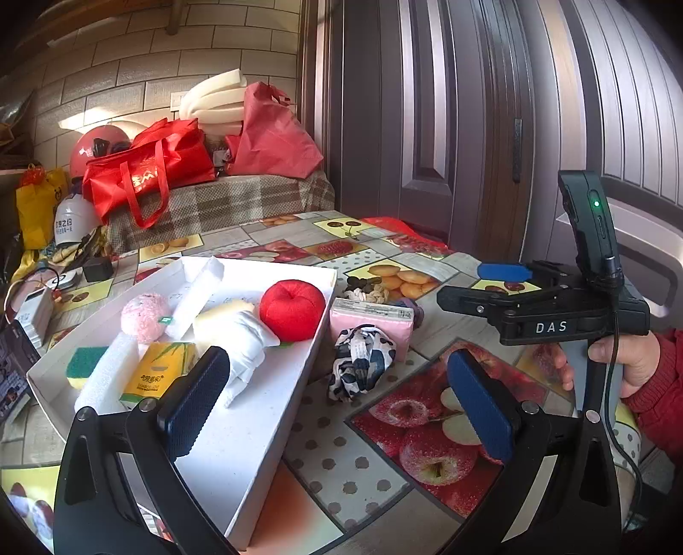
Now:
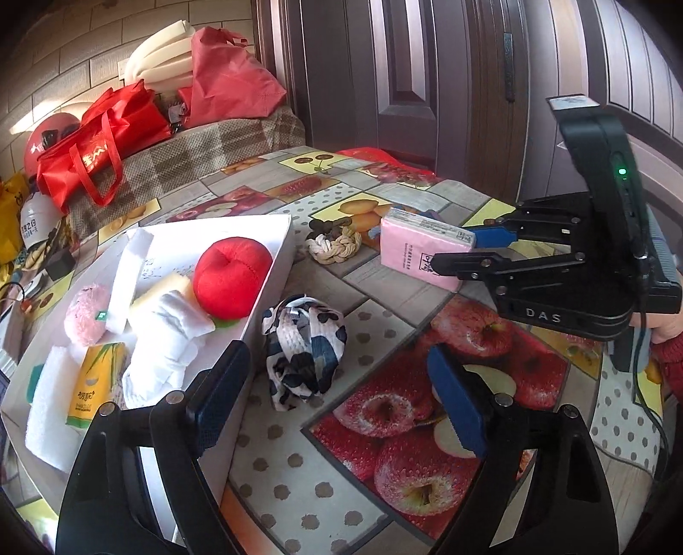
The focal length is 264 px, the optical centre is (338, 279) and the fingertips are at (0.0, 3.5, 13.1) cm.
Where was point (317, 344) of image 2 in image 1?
[374, 355]
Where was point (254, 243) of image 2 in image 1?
[312, 286]
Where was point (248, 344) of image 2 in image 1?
[312, 356]
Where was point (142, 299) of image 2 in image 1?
[211, 313]
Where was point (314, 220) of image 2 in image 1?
[350, 277]
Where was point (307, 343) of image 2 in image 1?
[368, 353]
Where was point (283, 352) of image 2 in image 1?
[350, 356]
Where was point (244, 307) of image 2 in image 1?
[307, 332]
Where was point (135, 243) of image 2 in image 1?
[213, 267]
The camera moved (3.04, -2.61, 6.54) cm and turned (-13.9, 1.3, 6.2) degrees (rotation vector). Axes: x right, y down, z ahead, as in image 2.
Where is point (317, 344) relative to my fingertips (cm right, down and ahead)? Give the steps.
Match in image 1: (374, 355)
Lens distortion: small
With the camera's turn undone = (374, 355) rotated by (13.9, -1.3, -6.2) degrees = (371, 285)
Disparity in y = 285 - 344 = -59 px
Pixels from centre = 285 - 279 = 6 px
Depth = (focal length * move down - pixels from centre * move ahead) / disparity = (264 * (-2.61) - 6 * 6.54) / (-59) = (-689.04 - 39.24) / (-59) = -728.28 / (-59) = 12.3 cm
Right of the camera = (x - centre x) * depth / focal length = (317 - 338) * 12.3 / 264 = -1.0 cm
Down from the camera = (y - centre y) * depth / focal length = (344 - 279) * 12.3 / 264 = 3.0 cm
Offset = (right, down, depth) - fingertips = (-1.0, 3.0, 12.3) - (0.0, 3.5, 13.1) = (-1.0, -0.5, -0.8) cm
Between the fingers? yes
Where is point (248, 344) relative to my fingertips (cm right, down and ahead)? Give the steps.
Match in image 1: (312, 356)
Lens distortion: small
With the camera's turn undone = (312, 356) rotated by (13.9, -1.3, -6.2) degrees = (312, 293)
Disparity in x = 312 - 248 = 64 px
Pixels from centre = 312 - 338 = -26 px
Depth = (focal length * move right - pixels from centre * move ahead) / disparity = (264 * 3.04 - (-26) * 6.54) / 64 = (802.56 - (-170.04)) / 64 = 972.6 / 64 = 15.2 cm
Right of the camera: about -5.5 cm
Down from the camera: about 4.0 cm
Offset = (right, down, depth) - fingertips = (-5.5, 4.0, 15.2) - (0.0, 3.5, 13.1) = (-5.5, 0.5, 2.1) cm
Between the fingers? no
